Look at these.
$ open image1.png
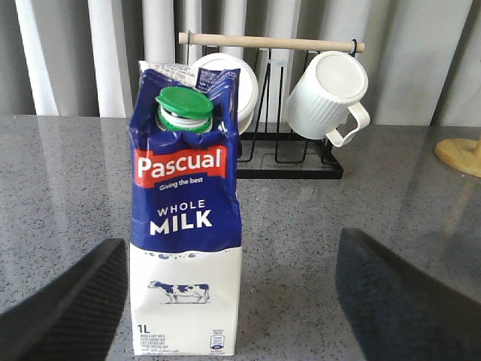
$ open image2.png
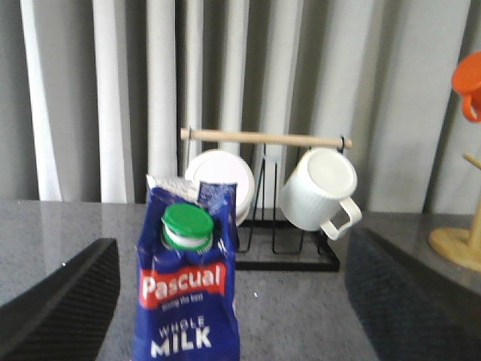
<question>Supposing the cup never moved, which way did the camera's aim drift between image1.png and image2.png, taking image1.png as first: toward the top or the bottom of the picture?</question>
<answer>The top</answer>
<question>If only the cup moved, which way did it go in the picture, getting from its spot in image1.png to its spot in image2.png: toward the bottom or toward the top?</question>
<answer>Toward the bottom</answer>
